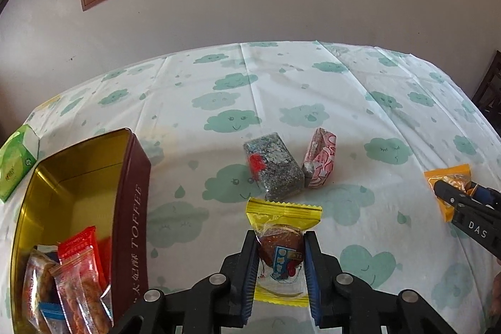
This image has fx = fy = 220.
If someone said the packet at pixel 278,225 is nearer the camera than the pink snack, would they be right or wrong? right
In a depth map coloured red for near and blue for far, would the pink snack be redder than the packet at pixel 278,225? no
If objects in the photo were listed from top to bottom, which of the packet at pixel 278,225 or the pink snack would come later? the packet
